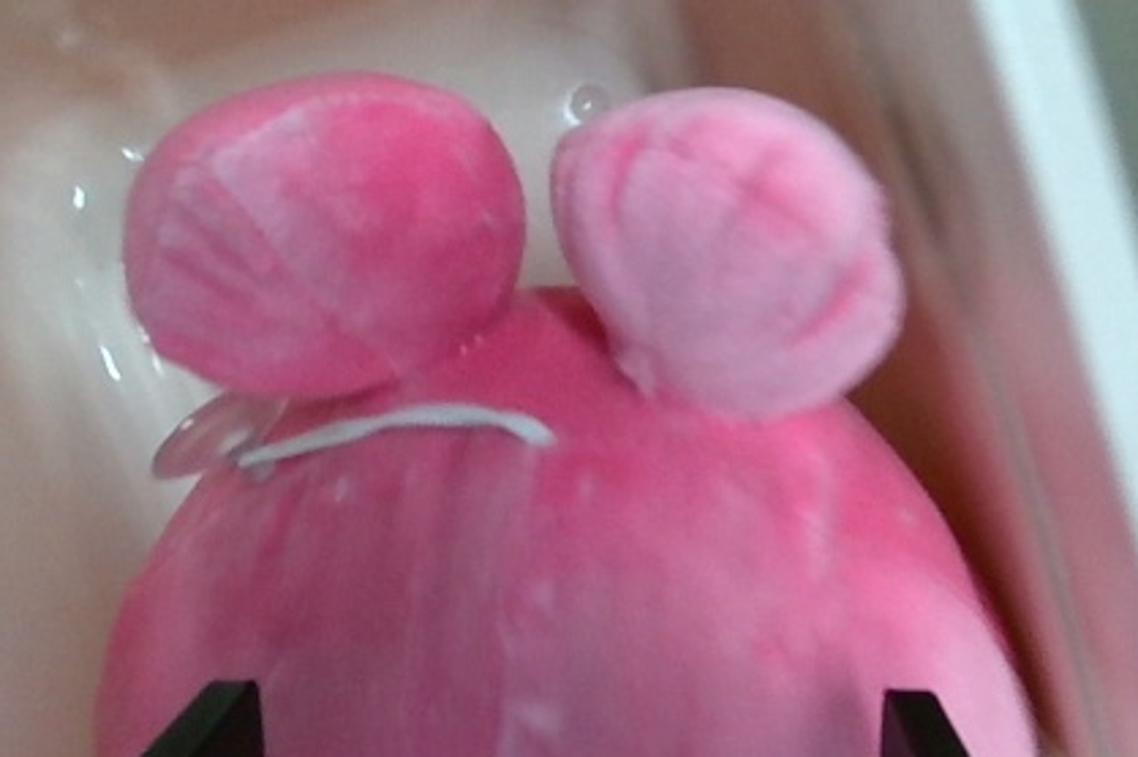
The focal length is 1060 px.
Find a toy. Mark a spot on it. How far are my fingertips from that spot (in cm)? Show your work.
Where the fingertips would meet: pixel (582, 714), depth: about 16.4 cm
Toy: pixel (570, 573), depth: about 16.6 cm
Forward = object depth - fingertip depth = 16.6 - 16.4 = 0.2 cm
Right of the fingertips: about -0.2 cm
Down from the fingertips: about -2.2 cm
Straight-line distance = sqrt(forward^2 + right^2 + down^2) = sqrt(0.2^2 + (-0.2)^2 + (-2.2)^2) = 2.2 cm
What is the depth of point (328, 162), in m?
0.169
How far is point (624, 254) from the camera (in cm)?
17.0
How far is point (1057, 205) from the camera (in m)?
0.155
